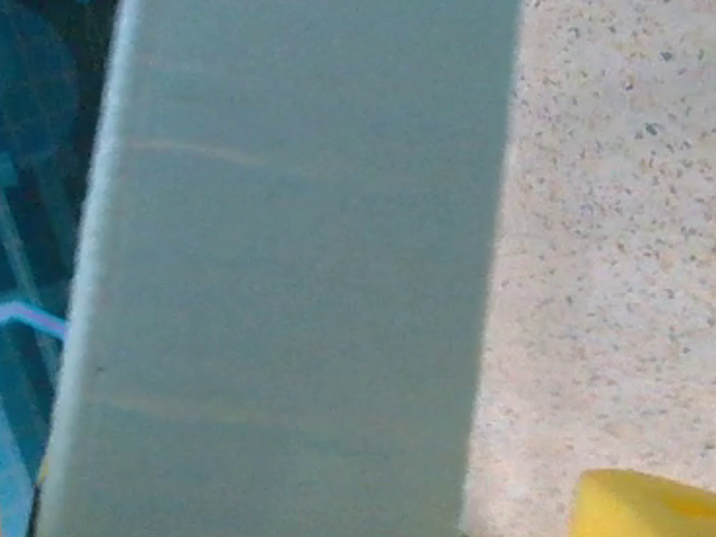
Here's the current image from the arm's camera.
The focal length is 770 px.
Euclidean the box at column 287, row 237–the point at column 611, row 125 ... 0.233 m
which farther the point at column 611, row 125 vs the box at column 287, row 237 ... the point at column 611, row 125
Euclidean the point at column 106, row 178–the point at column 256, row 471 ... 0.033 m
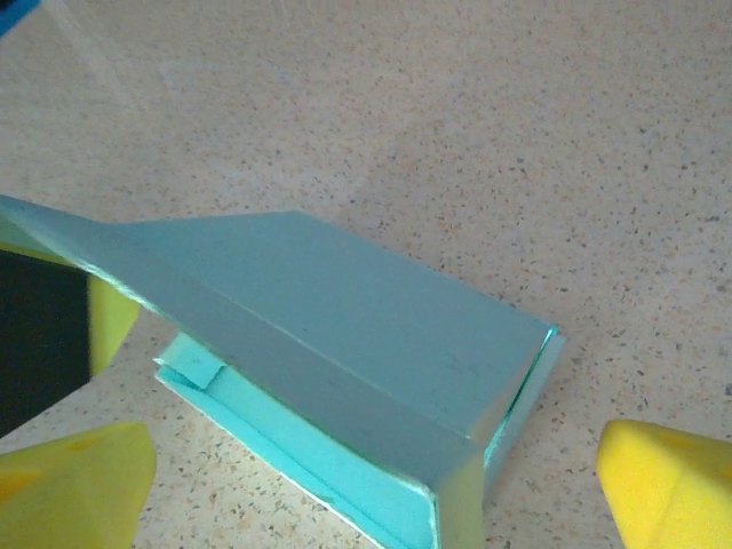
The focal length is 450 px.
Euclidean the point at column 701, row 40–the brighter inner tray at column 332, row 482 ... 0.379 m
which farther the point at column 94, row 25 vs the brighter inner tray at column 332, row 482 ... the point at column 94, row 25
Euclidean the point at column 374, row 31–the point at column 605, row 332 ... 0.319 m
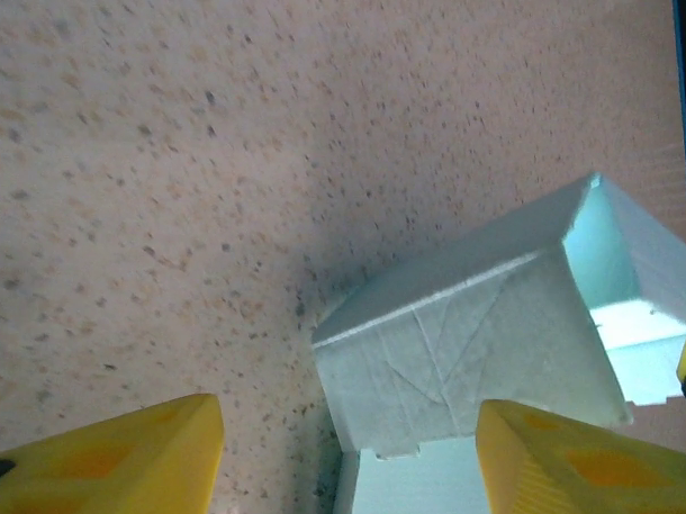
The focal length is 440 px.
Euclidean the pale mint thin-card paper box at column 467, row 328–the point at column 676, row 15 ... 0.742 m
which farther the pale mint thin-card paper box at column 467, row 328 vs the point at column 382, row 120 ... the point at column 382, row 120
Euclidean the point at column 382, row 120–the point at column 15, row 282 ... 0.157 m
